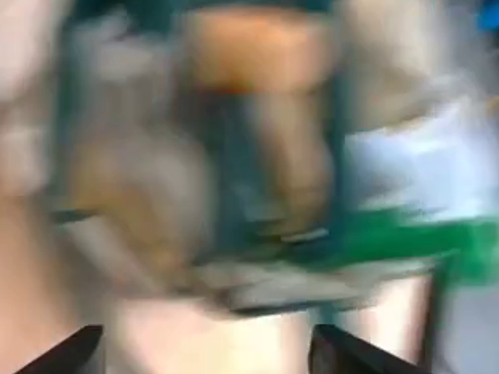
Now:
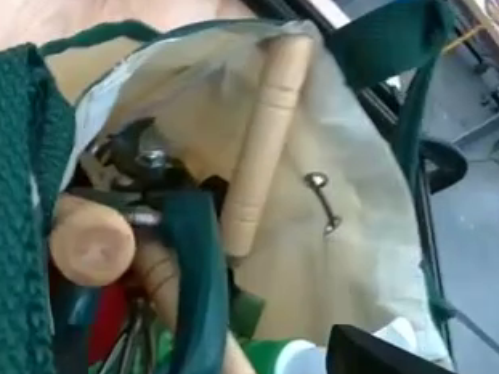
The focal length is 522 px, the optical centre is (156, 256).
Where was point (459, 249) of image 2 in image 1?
[463, 295]
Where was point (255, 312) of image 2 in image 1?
out of view
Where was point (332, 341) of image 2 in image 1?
on the gripper
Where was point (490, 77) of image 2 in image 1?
out of view
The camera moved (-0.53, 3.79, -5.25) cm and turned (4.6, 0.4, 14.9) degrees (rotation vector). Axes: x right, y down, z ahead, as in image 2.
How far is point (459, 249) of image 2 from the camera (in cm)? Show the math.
Match in image 1: (463, 295)
Lens distortion: small
Corrected for the turn = (463, 295) rotated by (-4.6, -0.4, -14.9) degrees = (464, 257)
Disparity in y = 257 - 249 = 8 px, too small to triangulate
Depth ≈ 278.8 cm
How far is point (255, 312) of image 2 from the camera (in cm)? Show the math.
Match in image 1: out of view, so can't triangulate
Depth ≈ 23.1 cm
